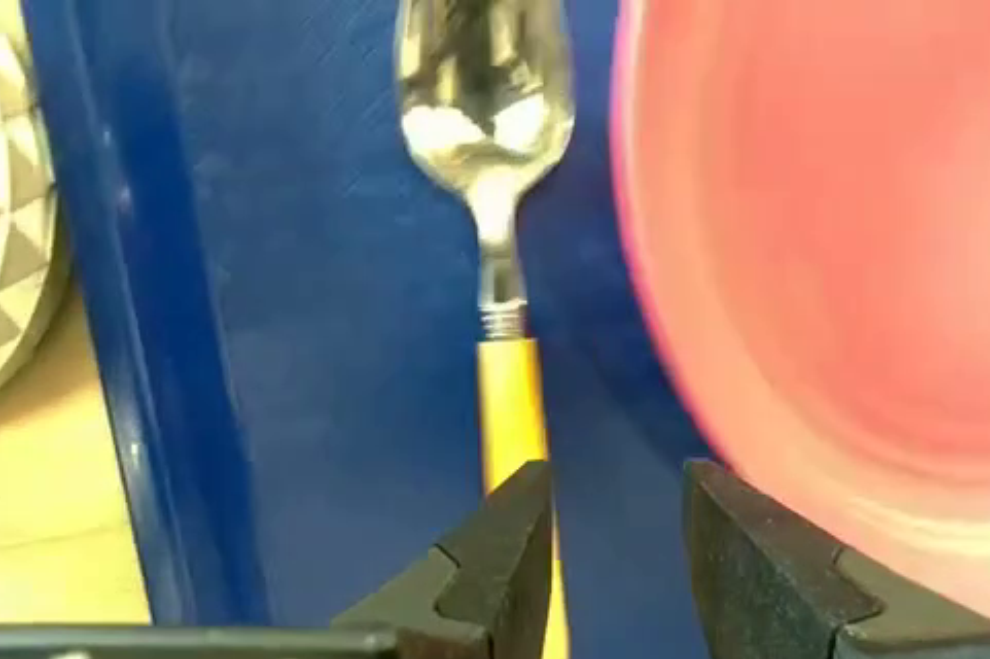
**Question:** What 3D move, in the hand's own frame, puts the fingertips on the spoon? [centimetres]
**Answer:** To get to the spoon: 2.9 centimetres left, 7.0 centimetres up and 7.7 centimetres forward.

**Question:** What's the fingertip-to-target distance if the target is the handle? [centimetres]
**Answer:** The gap is 7.2 centimetres.

